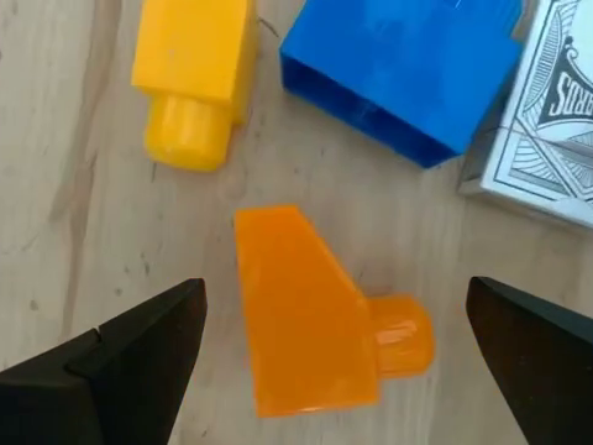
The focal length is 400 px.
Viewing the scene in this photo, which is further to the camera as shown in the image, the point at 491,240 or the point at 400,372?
the point at 491,240

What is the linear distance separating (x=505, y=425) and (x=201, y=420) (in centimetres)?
11.4

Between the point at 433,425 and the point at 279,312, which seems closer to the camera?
the point at 279,312

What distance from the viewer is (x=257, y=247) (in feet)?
0.379

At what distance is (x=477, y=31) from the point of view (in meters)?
0.119

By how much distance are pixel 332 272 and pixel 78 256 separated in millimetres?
98

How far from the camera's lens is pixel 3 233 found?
5.83 inches

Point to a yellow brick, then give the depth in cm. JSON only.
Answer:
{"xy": [197, 74], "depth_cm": 11.8}

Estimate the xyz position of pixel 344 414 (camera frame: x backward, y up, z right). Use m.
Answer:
(-0.148, -0.071, 0.018)

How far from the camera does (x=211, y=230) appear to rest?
0.487 feet

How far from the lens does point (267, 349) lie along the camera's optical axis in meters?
0.107

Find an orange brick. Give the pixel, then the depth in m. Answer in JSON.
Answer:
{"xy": [302, 308], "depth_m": 0.109}

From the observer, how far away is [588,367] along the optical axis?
0.219ft

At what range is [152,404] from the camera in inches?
3.00

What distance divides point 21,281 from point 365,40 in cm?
14.7

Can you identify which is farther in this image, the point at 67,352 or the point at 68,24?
the point at 68,24

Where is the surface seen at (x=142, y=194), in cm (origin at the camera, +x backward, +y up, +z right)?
(-14.9, 1.0, -5.7)

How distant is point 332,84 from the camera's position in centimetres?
12.7

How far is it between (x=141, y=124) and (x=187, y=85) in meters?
0.040

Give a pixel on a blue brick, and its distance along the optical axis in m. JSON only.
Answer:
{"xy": [402, 62], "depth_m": 0.119}
